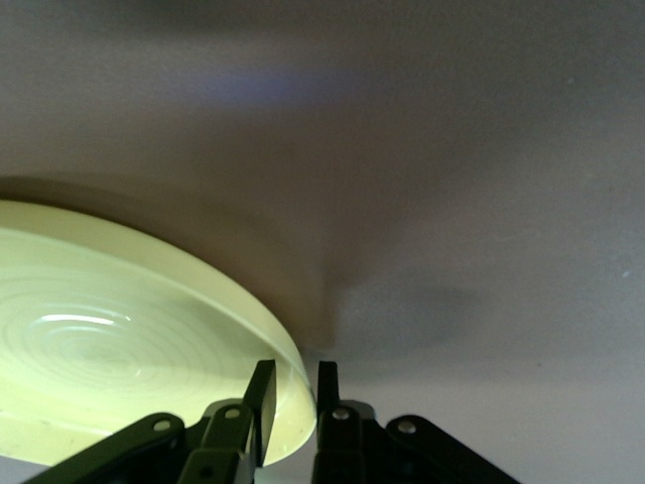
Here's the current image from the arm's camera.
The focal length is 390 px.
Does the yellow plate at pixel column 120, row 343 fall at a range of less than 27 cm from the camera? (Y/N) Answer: Y
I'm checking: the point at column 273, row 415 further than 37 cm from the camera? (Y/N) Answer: N
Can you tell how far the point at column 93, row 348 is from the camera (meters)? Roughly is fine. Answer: 0.16 m
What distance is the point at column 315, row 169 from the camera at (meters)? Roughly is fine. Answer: 0.10 m
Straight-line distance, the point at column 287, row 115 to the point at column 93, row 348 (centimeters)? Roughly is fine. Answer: 13 cm
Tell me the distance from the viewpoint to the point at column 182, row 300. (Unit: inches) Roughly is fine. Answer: 5 in
